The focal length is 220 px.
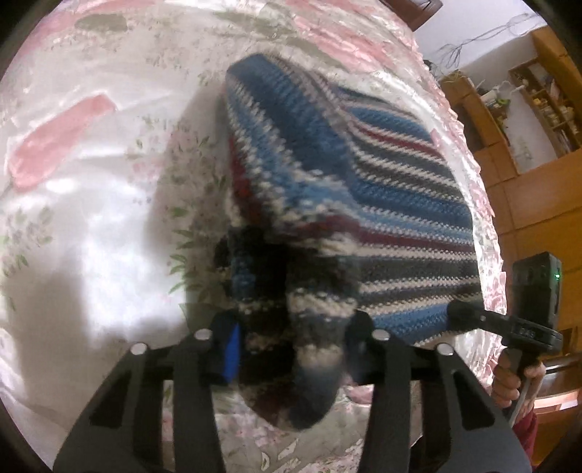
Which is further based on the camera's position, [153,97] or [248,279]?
[153,97]

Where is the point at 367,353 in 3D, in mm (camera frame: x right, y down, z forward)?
(28, 42, 73)

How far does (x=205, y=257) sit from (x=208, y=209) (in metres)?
0.03

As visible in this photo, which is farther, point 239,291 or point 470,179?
point 470,179

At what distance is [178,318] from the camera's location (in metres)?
0.10

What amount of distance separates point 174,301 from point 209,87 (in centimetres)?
17.2

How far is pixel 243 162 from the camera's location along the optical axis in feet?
0.28

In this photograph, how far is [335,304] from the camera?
3.20 inches

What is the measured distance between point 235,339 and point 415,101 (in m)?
0.59

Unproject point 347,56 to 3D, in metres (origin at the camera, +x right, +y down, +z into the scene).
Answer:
(0.112, -0.368, 0.331)

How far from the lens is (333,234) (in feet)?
0.26

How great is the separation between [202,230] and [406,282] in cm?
13.7

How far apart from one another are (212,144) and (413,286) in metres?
0.17

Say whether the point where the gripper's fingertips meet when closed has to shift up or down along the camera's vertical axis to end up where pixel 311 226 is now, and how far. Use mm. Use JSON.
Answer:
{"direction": "up", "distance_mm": 39}

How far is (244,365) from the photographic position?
0.09 m

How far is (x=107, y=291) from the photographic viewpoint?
83 millimetres

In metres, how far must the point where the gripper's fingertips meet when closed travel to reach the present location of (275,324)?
0.04

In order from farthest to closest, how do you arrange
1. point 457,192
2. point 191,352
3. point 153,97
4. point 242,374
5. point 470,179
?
1. point 470,179
2. point 457,192
3. point 153,97
4. point 242,374
5. point 191,352

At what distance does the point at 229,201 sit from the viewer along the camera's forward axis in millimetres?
90

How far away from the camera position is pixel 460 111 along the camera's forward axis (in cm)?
132.7

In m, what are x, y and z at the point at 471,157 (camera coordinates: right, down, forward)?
(0.684, -0.314, 0.609)

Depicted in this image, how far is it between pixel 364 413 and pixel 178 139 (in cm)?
25.9

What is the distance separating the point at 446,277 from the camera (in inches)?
6.23

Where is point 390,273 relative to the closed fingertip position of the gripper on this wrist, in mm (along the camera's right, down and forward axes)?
(64, -12, 6)

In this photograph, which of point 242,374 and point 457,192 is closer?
point 242,374

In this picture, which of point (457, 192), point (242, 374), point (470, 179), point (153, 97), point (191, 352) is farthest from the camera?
point (470, 179)

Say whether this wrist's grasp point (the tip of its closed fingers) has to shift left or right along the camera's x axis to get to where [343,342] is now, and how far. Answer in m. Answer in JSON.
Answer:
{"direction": "right", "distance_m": 0.021}
